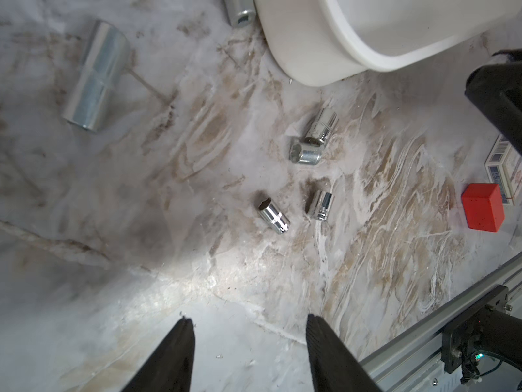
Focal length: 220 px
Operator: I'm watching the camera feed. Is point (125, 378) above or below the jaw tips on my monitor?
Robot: below
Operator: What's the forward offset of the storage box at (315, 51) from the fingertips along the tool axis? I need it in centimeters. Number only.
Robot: 8.3
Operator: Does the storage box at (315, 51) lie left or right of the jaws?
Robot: right
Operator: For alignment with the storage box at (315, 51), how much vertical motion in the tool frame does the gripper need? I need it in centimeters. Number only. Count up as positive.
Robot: +10.3
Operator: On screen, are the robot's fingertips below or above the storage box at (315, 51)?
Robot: below
